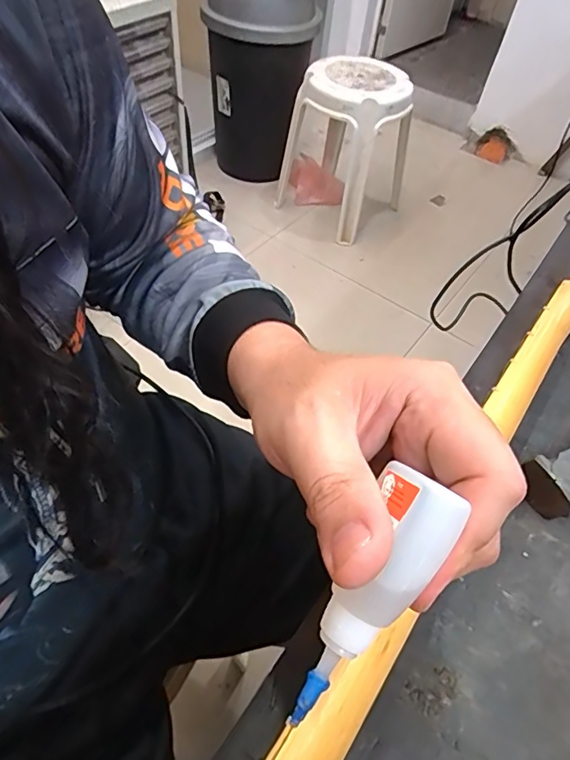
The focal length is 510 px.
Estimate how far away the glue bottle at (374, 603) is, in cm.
16.7
